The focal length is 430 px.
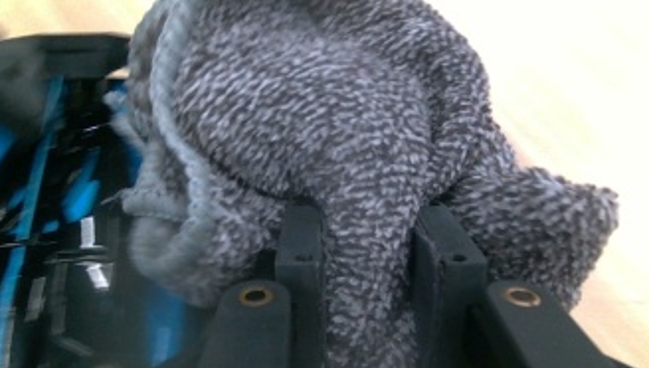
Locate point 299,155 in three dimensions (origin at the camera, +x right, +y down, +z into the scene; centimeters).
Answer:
(-0.4, -0.5, 7.5)

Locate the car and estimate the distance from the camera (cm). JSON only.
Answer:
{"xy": [14, 232], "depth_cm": 9.4}

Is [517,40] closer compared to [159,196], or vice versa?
[159,196]

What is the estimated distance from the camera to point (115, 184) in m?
0.100

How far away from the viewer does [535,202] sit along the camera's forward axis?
7.7 centimetres

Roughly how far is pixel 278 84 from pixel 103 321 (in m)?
0.054

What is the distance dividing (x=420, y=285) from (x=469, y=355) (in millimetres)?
13

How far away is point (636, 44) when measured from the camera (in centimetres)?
17.9

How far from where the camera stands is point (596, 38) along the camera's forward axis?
0.178 meters

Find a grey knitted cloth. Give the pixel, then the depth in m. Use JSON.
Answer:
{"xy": [341, 113], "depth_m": 0.075}

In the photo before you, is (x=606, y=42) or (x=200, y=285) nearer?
(x=200, y=285)

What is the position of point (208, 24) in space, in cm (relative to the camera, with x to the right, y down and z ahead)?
(-2.1, -2.8, 7.8)

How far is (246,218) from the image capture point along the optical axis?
7.5 cm

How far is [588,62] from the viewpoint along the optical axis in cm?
17.2

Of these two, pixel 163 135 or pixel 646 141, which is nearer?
pixel 163 135

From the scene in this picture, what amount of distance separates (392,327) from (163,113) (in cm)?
5.6

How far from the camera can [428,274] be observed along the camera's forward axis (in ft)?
0.227

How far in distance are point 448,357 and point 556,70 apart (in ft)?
0.464

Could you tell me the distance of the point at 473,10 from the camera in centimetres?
17.9
